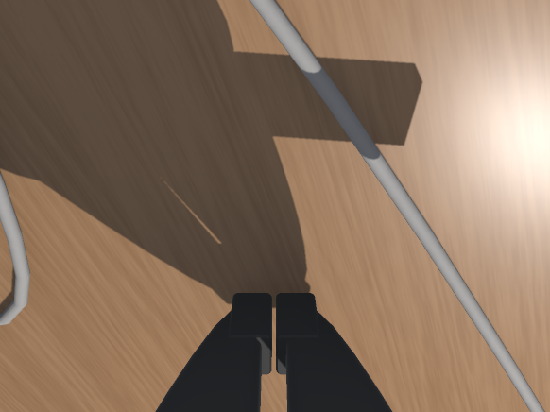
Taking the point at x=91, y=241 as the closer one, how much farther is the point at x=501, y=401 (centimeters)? Around 2.7 cm
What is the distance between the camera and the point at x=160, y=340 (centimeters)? Around 16.3 cm
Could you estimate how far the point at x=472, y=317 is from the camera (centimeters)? Around 14.1 cm
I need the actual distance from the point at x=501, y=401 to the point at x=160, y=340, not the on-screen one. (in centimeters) Around 11.1 cm
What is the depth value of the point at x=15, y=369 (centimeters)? Around 17.8 cm
